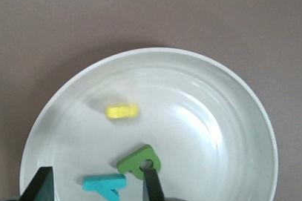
How far is it, along the gripper's heading, from the fingertips to the beige plate at pixel <213, 101> (cm)?
=> about 6.9 centimetres
Hey, is the hand aimed at the beige plate at pixel <213, 101> to within about 4.5 centimetres?
=> no
